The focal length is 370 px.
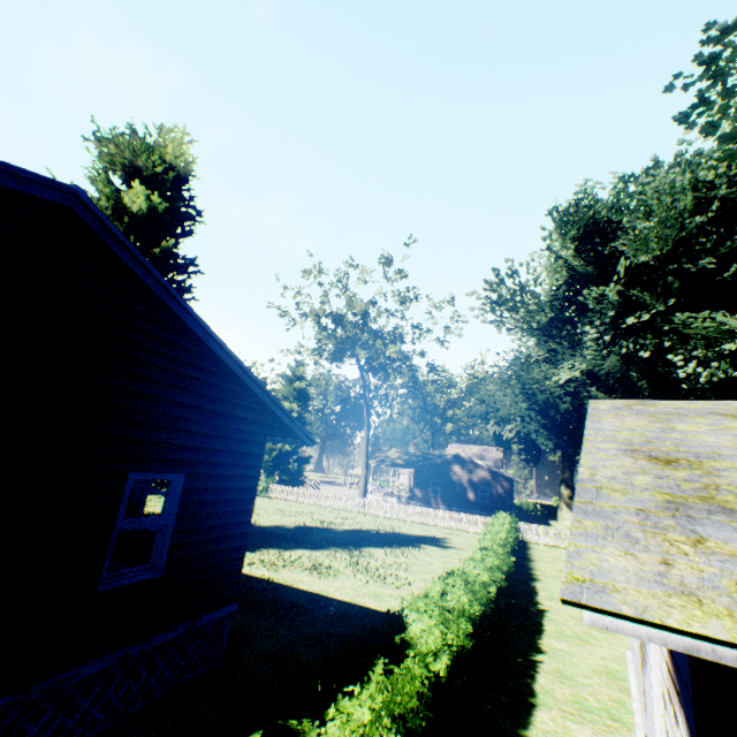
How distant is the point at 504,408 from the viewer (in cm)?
4278

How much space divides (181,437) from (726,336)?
1521cm

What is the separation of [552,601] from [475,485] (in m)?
25.2

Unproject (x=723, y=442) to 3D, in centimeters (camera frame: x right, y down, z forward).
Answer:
(384, 80, 399)

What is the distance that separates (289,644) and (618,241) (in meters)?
17.0

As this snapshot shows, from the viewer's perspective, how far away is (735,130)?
10539 millimetres

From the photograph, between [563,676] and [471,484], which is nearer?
[563,676]

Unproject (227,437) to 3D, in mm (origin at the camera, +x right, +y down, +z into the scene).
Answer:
(-2784, 1352, 7273)

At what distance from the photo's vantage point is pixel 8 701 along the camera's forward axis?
4094 mm

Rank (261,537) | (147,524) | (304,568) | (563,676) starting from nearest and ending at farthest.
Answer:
(147,524) < (563,676) < (304,568) < (261,537)

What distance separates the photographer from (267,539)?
60.5 feet

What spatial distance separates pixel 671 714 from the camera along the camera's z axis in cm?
313

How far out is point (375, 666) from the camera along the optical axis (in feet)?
14.7

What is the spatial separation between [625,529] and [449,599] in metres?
6.39

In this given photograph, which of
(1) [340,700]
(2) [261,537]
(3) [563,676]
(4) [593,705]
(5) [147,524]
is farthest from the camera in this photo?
(2) [261,537]

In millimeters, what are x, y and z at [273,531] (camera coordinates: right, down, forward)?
(-5233, 8975, 20297)

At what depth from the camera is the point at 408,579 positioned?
14.4 metres

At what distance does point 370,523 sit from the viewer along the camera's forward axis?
27781 mm

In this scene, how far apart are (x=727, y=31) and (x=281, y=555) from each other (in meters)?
21.8

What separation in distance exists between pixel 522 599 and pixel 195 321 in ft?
48.6

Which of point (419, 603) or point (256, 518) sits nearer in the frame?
point (419, 603)

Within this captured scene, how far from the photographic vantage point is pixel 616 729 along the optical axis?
6.71 m

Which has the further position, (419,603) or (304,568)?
(304,568)
